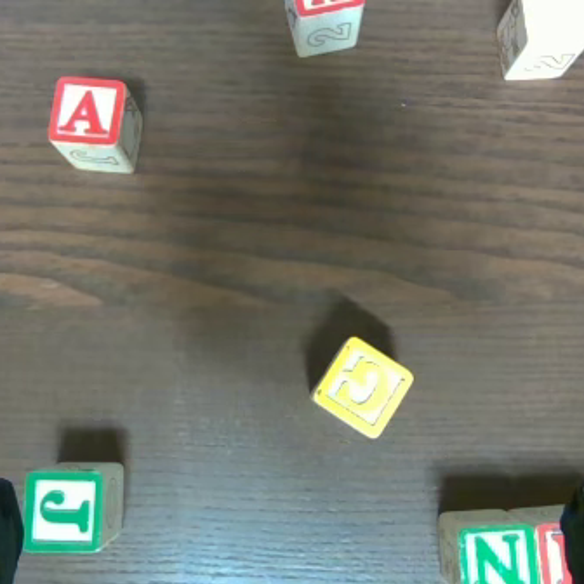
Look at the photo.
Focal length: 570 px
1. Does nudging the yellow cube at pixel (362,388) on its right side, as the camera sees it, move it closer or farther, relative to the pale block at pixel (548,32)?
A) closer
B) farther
B
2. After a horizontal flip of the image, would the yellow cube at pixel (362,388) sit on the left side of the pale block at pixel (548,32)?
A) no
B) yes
A
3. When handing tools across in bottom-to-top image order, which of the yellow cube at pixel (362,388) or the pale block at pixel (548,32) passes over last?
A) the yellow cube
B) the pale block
B
